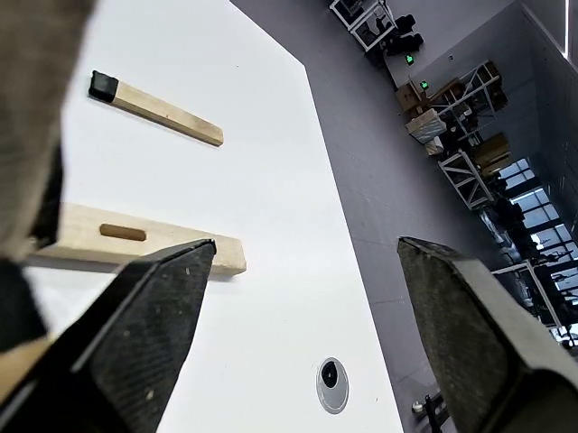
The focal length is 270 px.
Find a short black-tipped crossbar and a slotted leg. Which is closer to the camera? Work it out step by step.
Short black-tipped crossbar: pixel (154, 111), depth ≈ 29.3 cm
Slotted leg: pixel (135, 236), depth ≈ 21.6 cm
Depths: 21.6 < 29.3
Closer to the camera: slotted leg
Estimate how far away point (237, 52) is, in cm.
49.3
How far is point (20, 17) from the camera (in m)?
0.060
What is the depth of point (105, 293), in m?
0.062
